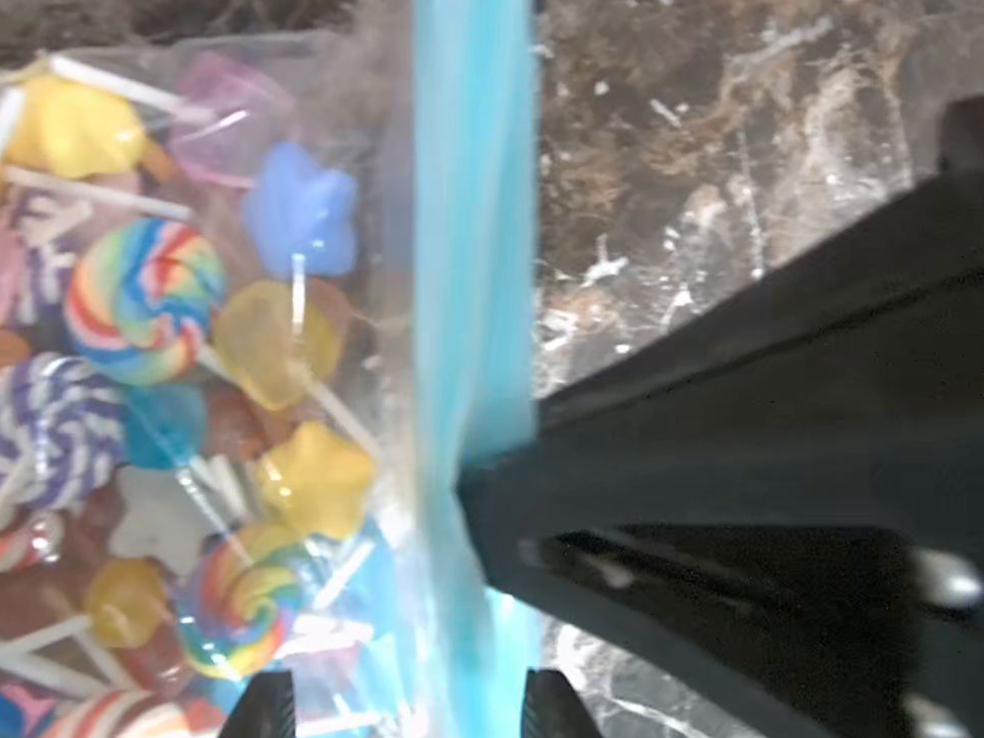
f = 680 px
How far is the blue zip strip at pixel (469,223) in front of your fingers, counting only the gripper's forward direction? About 1.0 inches.
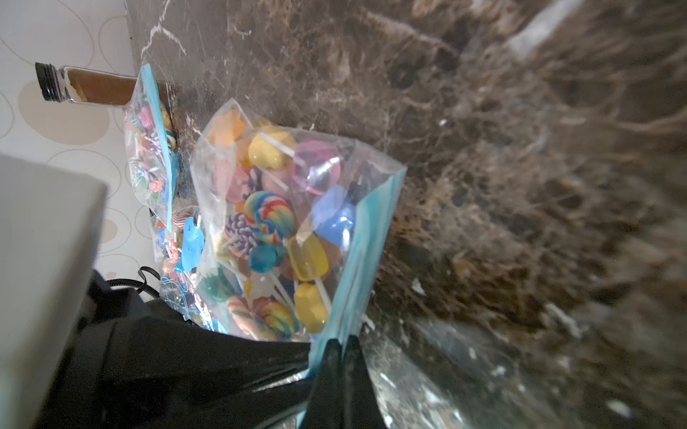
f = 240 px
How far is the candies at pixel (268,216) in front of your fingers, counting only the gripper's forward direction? About 1.7 inches.
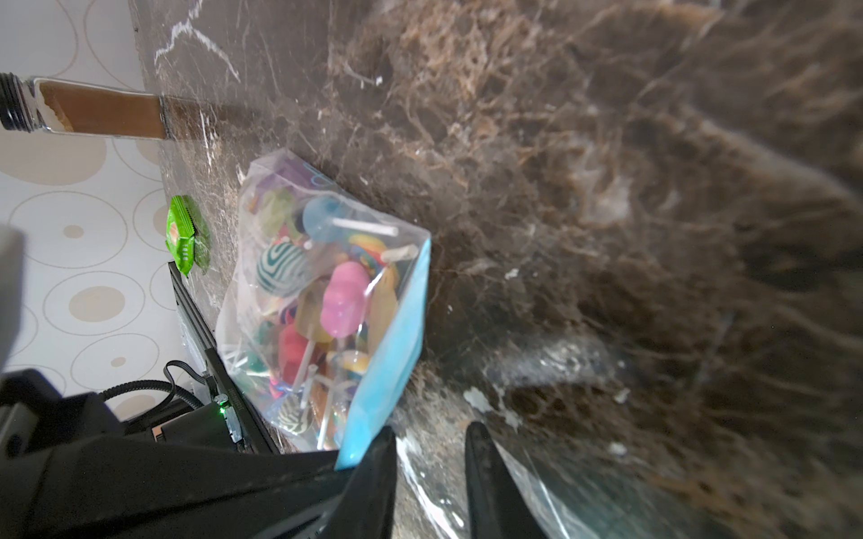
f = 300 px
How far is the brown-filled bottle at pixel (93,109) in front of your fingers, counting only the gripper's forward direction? About 9.5 inches.
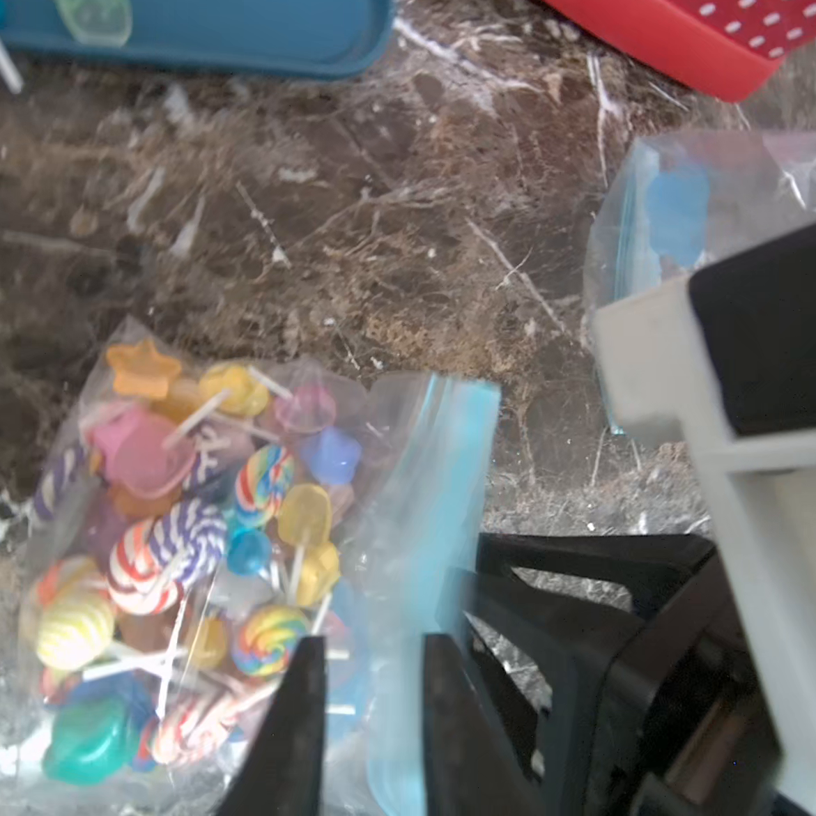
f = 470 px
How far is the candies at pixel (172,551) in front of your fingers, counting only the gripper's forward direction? About 1.9 inches.
